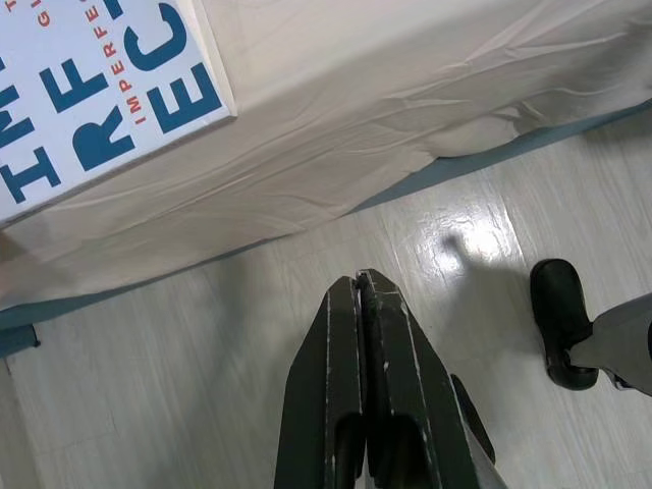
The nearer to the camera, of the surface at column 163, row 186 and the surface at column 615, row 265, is the surface at column 163, row 186.
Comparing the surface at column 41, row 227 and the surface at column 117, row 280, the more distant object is the surface at column 117, row 280.
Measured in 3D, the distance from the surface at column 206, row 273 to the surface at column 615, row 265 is 0.654 m.
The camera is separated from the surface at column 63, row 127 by 0.244 m.
